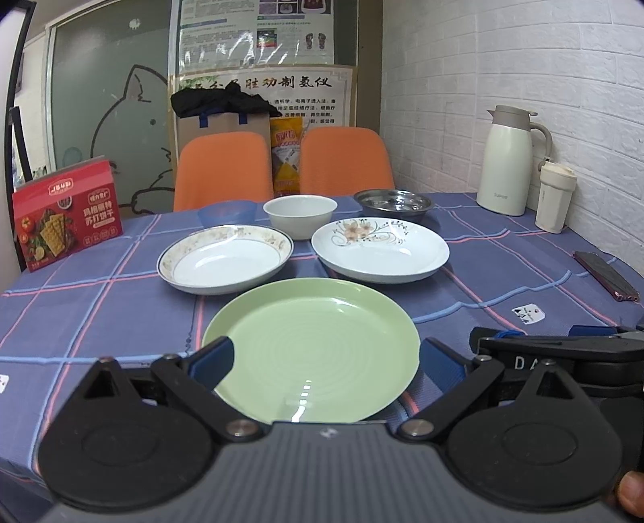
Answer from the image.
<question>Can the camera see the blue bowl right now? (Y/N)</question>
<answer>Y.</answer>
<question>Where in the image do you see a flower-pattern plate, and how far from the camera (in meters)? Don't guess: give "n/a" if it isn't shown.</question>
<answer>x=380, y=250, 0.42 m</answer>
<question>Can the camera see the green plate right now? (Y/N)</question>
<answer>Y.</answer>
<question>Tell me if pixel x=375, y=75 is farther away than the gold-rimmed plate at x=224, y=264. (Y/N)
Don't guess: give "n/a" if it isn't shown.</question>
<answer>Y.</answer>
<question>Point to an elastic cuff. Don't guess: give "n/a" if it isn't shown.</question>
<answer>n/a</answer>
